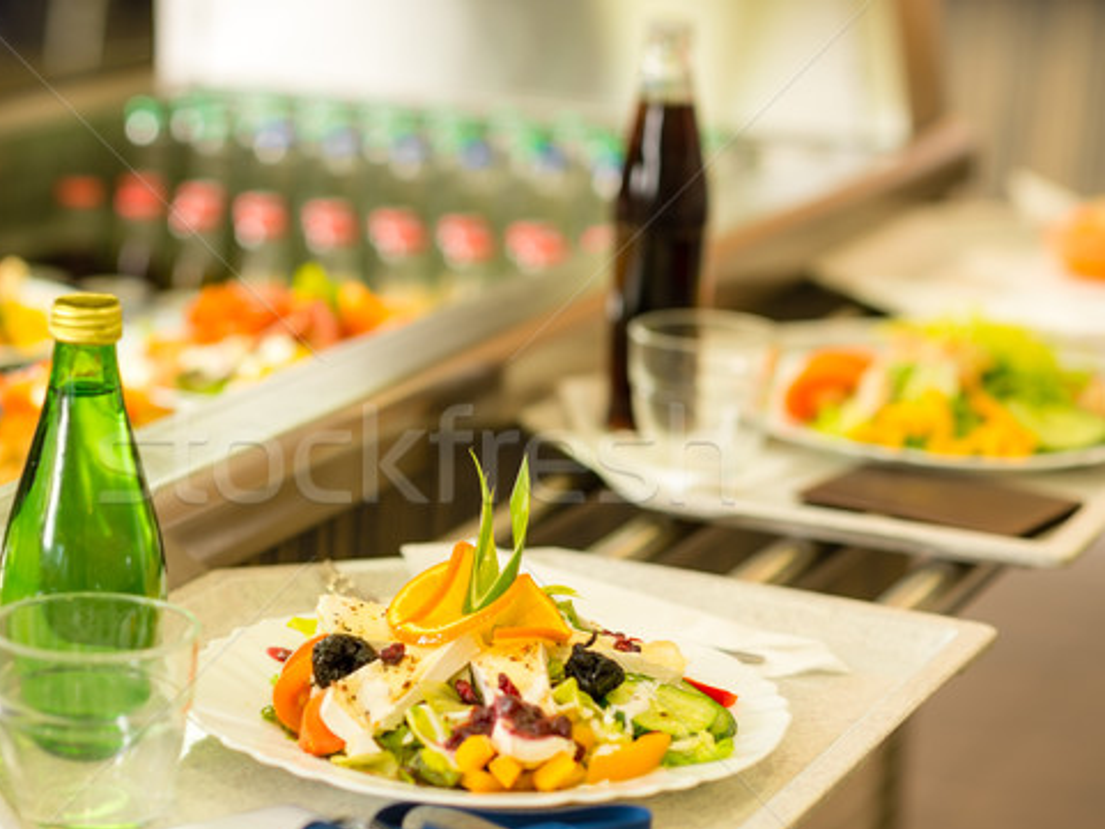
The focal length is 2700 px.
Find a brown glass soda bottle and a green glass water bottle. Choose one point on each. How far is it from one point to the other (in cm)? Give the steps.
Brown glass soda bottle: pixel (658, 207), depth ≈ 164.7 cm
Green glass water bottle: pixel (83, 474), depth ≈ 116.7 cm
Difference in the image plane ≈ 33.2 cm
Depth difference = 164.7 − 116.7 = 48.0 cm
Distance = √(difference in the image plane² + depth difference²) = √(33.2² + 48.0²) = 58.4 cm
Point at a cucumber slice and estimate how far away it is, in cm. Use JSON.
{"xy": [678, 710], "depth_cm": 109.1}
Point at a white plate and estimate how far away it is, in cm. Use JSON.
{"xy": [269, 745], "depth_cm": 107.3}
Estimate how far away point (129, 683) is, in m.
1.030
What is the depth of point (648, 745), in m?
1.059
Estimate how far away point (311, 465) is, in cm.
142.0
